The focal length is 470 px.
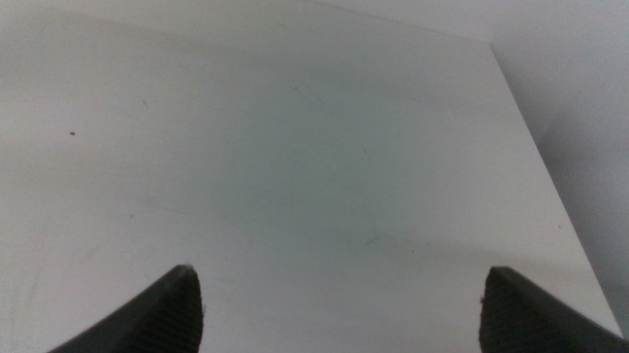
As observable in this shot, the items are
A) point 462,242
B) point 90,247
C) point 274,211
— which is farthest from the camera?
point 462,242

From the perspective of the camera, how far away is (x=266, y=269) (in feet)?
0.913

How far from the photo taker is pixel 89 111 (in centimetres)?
33.8

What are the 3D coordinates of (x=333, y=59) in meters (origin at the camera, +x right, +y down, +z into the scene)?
(0.020, -0.121, 0.481)

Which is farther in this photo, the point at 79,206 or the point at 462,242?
the point at 462,242

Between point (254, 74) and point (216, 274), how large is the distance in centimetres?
21.5

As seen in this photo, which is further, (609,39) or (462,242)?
(609,39)

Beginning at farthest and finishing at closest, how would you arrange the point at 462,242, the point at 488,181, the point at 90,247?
the point at 488,181
the point at 462,242
the point at 90,247

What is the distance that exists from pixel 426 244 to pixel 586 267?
5.06 inches

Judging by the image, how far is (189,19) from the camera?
465mm

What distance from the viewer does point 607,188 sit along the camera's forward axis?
0.536 m

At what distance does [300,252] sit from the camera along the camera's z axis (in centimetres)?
29.3

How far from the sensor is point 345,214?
32.5 centimetres

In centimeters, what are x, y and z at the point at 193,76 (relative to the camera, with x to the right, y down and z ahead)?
(-10.3, -8.5, 39.9)

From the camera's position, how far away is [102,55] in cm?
39.0

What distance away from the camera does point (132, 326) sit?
0.275ft

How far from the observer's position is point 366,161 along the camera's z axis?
14.67 inches

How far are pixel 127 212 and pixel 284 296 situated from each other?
0.107m

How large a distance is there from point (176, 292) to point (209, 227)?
195mm

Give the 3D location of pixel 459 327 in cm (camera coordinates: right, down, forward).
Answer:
(8.7, 9.1, 28.0)

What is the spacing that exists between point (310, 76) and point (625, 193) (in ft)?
1.211

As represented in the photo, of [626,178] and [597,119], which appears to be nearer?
[626,178]

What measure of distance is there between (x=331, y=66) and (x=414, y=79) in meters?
0.090
